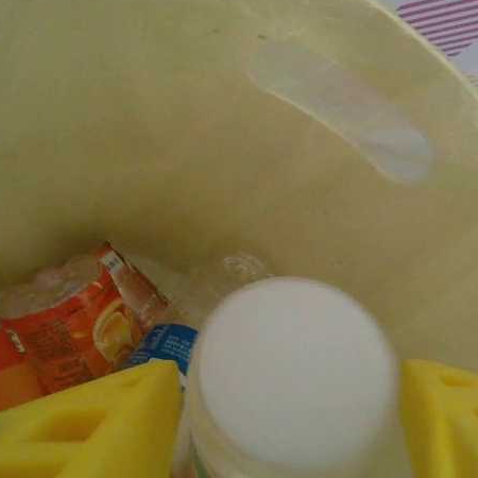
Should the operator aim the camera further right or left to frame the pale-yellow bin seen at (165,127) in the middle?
left
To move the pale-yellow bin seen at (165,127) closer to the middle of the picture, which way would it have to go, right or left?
right
